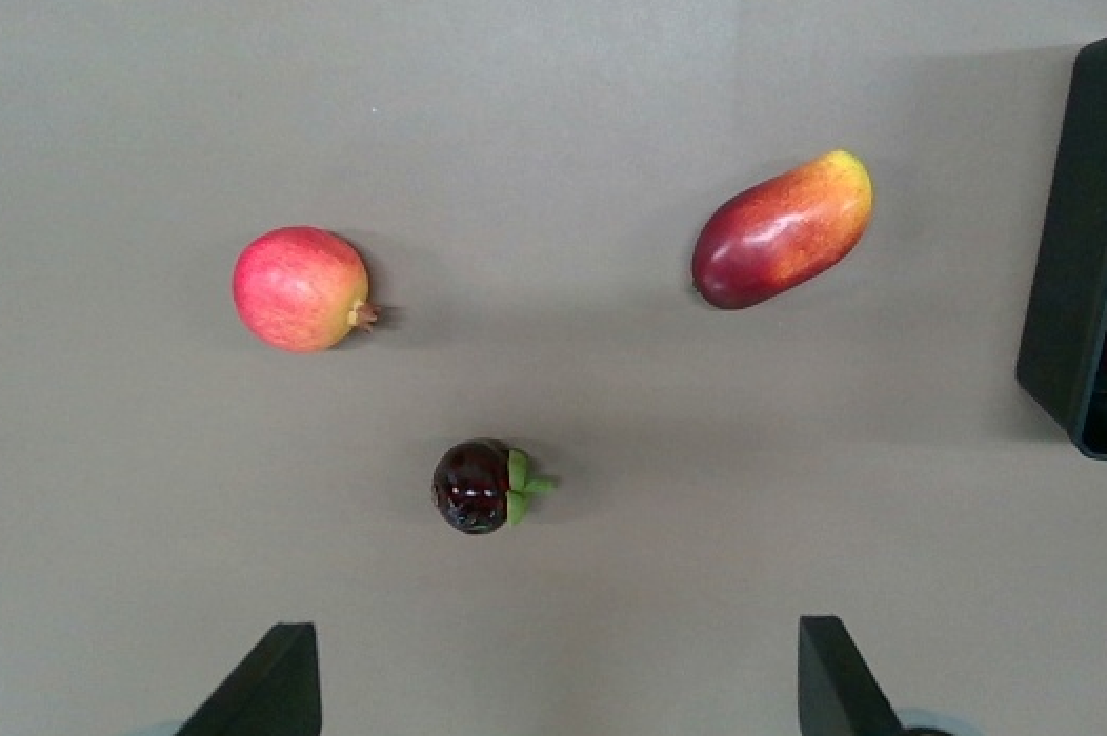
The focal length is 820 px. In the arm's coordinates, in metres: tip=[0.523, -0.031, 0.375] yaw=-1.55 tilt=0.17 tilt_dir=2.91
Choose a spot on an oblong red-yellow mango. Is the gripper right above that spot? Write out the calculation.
Oblong red-yellow mango: pixel (781, 230)
Where the gripper would land: (623, 278)
Gap right in the image ≈ 0.093 m
Gap up in the image ≈ 0.038 m
Image right, in the arm's axes = (cos(yaw), sin(yaw)) = (cos(-1.55), sin(-1.55)) = (0.021, -1.000)
Image up, in the arm's axes = (-sin(yaw), cos(yaw)) = (1.000, 0.021)
Move = gap right × image right + gap up × image up = 0.093 × (0.021, -1.000) + 0.038 × (1.000, 0.021) = (0.040, -0.092) m
Target = tip + move = (0.523, -0.031) + (0.040, -0.092) = (0.563, -0.123) m
Distance to move = √(0.040² + (-0.092)²) = 0.100 m
Lined up (within 0.02 m)? 0.100 ≥ 0.02, so no
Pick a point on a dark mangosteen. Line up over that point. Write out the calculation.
Dark mangosteen: pixel (476, 484)
Where the gripper would land: (623, 278)
Gap right in the image ≈ -0.094 m
Gap up in the image ≈ -0.123 m
Image right, in the arm's axes = (cos(yaw), sin(yaw)) = (cos(-1.55), sin(-1.55)) = (0.021, -1.000)
Image up, in the arm's axes = (-sin(yaw), cos(yaw)) = (1.000, 0.021)
Move = gap right × image right + gap up × image up = -0.094 × (0.021, -1.000) + (-0.123) × (1.000, 0.021) = (-0.125, 0.091) m
Target = tip + move = (0.523, -0.031) + (-0.125, 0.091) = (0.398, 0.060) m
Distance to move = √((-0.125)² + 0.091²) = 0.155 m
Lined up before the move (within 0.02 m)? 0.155 ≥ 0.02, so no
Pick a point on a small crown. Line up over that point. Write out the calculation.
Small crown: pixel (302, 289)
Where the gripper would land: (623, 278)
Gap right in the image ≈ -0.186 m
Gap up in the image ≈ 0.009 m
Image right, in the arm's axes = (cos(yaw), sin(yaw)) = (cos(-1.55), sin(-1.55)) = (0.021, -1.000)
Image up, in the arm's axes = (-sin(yaw), cos(yaw)) = (1.000, 0.021)
Move = gap right × image right + gap up × image up = -0.186 × (0.021, -1.000) + 0.009 × (1.000, 0.021) = (0.005, 0.186) m
Target = tip + move = (0.523, -0.031) + (0.005, 0.186) = (0.528, 0.155) m
Distance to move = √(0.005² + 0.186²) = 0.186 m
Lined up before the move (within 0.02 m)? 0.186 ≥ 0.02, so no
